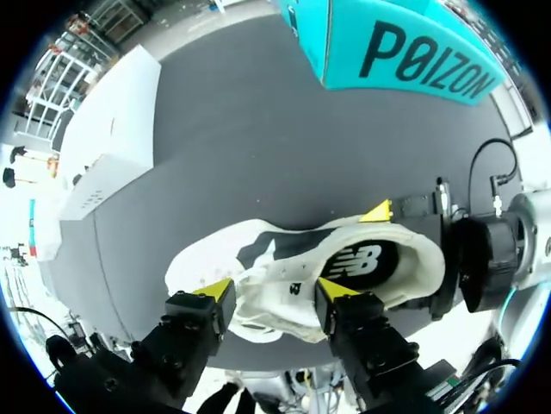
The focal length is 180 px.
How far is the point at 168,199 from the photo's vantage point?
0.779 feet

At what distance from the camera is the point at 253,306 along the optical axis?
5.02 inches

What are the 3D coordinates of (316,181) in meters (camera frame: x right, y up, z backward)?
(0.047, 0.037, -0.213)

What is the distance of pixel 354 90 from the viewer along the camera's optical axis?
8.16 inches

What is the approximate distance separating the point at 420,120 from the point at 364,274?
252mm

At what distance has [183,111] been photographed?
24.0cm

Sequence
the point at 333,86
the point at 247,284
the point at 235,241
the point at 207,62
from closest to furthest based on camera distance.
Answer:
the point at 247,284, the point at 235,241, the point at 333,86, the point at 207,62

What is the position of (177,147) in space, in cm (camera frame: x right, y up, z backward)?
(-15.3, 10.1, -23.8)

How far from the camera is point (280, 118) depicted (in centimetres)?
22.0

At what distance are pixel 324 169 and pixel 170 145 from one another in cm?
23.7

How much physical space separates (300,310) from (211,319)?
2.64 inches

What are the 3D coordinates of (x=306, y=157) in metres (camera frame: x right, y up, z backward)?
(0.035, 0.067, -0.215)

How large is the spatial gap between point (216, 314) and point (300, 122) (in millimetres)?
227

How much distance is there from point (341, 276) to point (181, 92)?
37.9 cm

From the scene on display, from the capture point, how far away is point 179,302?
74 mm

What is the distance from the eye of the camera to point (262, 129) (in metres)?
0.22

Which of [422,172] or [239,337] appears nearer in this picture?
[422,172]

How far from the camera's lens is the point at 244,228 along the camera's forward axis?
0.693 feet

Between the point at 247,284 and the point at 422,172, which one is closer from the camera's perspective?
the point at 247,284

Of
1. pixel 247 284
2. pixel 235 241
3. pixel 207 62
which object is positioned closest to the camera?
pixel 247 284

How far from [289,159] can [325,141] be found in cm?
5.1

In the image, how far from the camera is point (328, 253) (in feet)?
0.41

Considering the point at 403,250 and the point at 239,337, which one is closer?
the point at 403,250
